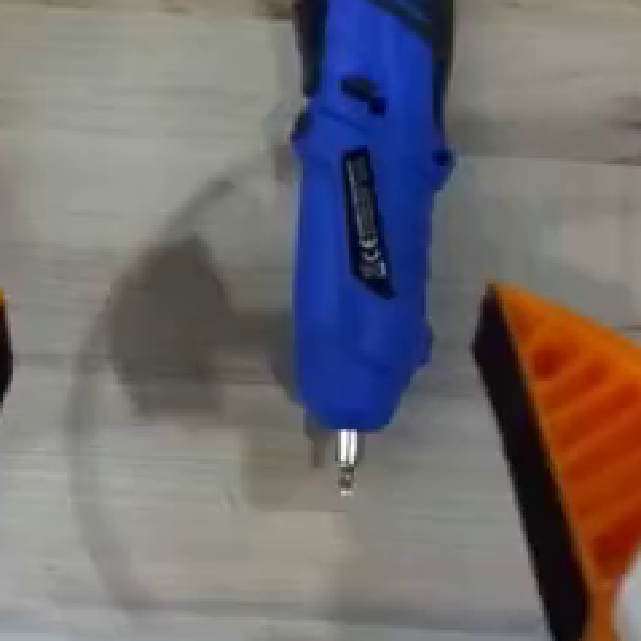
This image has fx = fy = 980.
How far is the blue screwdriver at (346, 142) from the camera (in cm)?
33.3
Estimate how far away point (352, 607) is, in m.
0.373
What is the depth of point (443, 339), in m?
0.368
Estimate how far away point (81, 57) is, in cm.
36.7
